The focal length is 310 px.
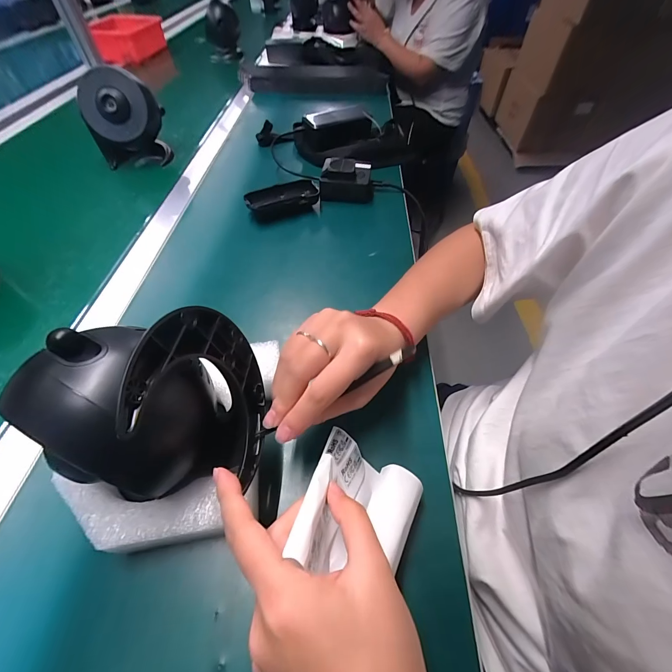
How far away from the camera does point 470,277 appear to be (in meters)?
0.330

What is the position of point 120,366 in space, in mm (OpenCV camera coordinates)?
(-132, 19, 193)

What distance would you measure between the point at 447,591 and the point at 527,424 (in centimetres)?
13.8

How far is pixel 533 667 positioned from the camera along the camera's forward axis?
28.1cm

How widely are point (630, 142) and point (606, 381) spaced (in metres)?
0.157

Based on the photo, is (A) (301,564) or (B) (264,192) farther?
(B) (264,192)

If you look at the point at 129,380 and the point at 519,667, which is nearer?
the point at 129,380

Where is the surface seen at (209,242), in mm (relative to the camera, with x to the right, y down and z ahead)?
(-201, -148, 498)

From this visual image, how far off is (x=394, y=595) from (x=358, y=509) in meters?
0.044

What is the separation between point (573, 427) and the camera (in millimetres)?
216

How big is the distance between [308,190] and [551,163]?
2.438 meters

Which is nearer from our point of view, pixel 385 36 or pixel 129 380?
pixel 129 380

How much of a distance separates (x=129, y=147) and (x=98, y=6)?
1708 millimetres

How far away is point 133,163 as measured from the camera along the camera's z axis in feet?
1.916

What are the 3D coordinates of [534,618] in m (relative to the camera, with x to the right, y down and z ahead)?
(0.174, 0.247, 0.275)

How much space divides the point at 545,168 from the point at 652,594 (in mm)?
2704

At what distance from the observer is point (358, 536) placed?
176 mm

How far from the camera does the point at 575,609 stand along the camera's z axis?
0.644 feet

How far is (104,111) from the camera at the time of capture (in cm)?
50.8

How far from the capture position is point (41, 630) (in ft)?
0.678

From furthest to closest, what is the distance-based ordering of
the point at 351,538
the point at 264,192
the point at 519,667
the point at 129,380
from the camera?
1. the point at 264,192
2. the point at 519,667
3. the point at 351,538
4. the point at 129,380

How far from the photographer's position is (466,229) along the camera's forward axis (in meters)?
0.361

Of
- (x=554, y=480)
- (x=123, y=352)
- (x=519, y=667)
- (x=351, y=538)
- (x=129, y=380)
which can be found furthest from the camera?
(x=519, y=667)
